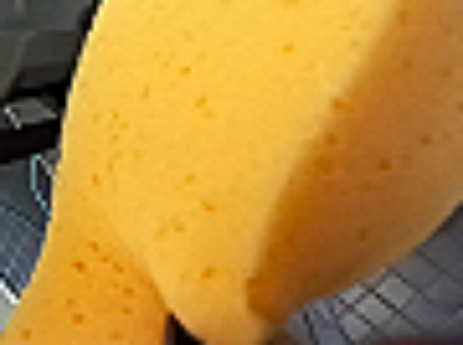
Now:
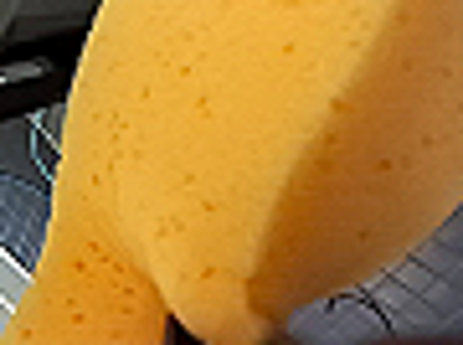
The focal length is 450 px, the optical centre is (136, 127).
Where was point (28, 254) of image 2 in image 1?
[17, 278]
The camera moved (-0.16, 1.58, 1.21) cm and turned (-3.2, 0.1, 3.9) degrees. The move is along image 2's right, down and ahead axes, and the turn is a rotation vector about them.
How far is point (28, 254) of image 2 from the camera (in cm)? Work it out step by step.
Same point in image 1: (17, 278)
Lens distortion: small
With the camera's turn undone = (17, 278) rotated by (3.2, -0.1, -3.9) degrees = (28, 258)
Parallax in y = 258 − 254 = 4 px, too small to triangulate
Depth ≈ 122.3 cm
